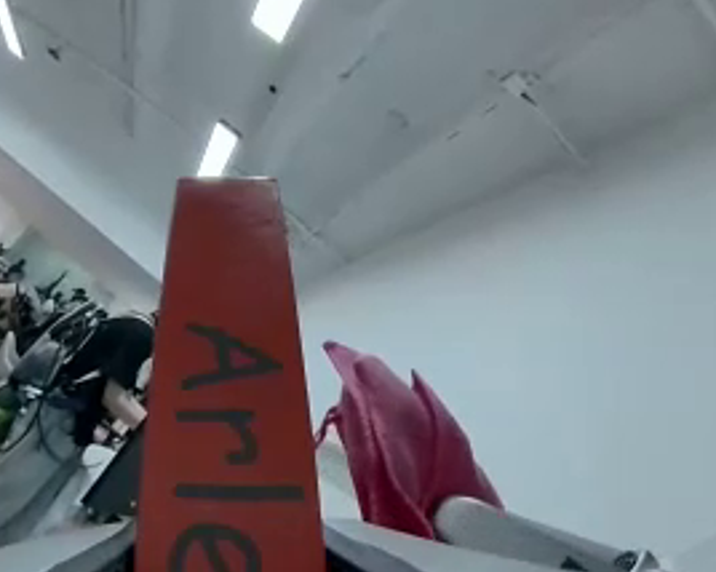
**Question:** How far from the camera would you say the surface at column 316, row 175 is? Roughly is fine.
**Answer:** 3.4 m, roughly.

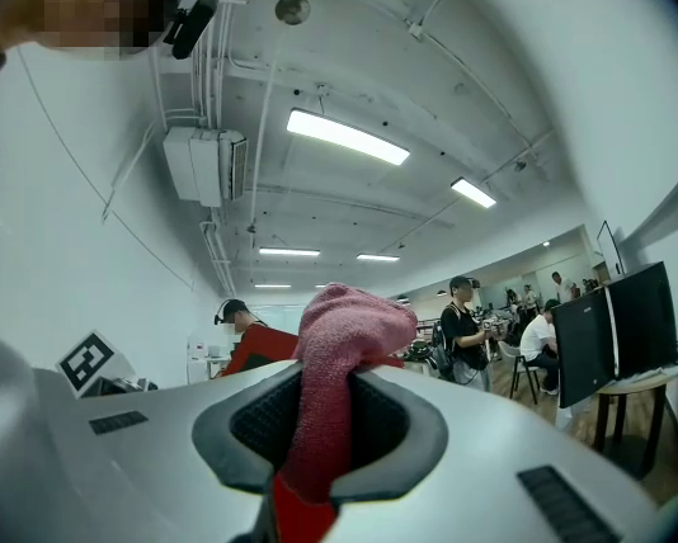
**Question:** How far from the camera would you say the surface at column 244, row 201 is? Roughly is fine.
**Answer:** 3.0 m, roughly.

